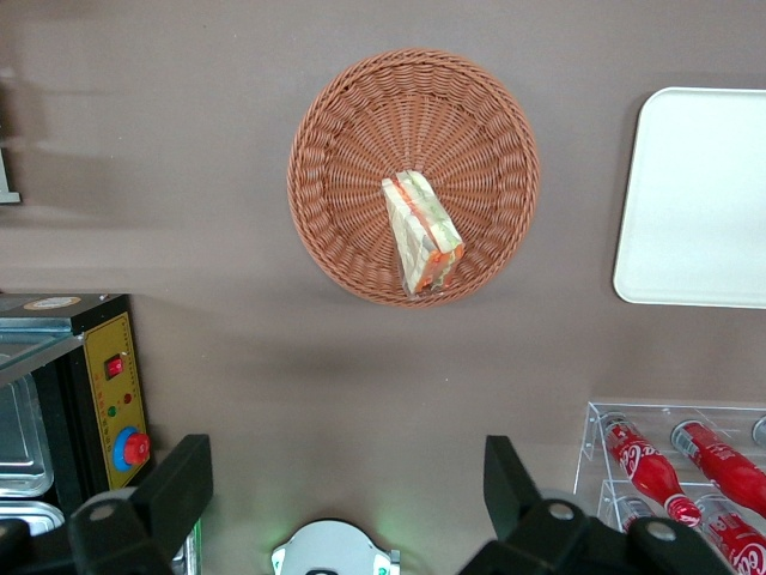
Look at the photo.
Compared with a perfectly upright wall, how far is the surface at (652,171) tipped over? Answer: 90°
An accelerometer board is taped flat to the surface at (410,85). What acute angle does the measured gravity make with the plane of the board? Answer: 46°
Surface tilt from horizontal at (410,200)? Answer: 55°
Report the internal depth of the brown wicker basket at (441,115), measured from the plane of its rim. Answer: 0.045m
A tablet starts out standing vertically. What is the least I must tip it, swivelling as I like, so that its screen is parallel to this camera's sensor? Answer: 76°
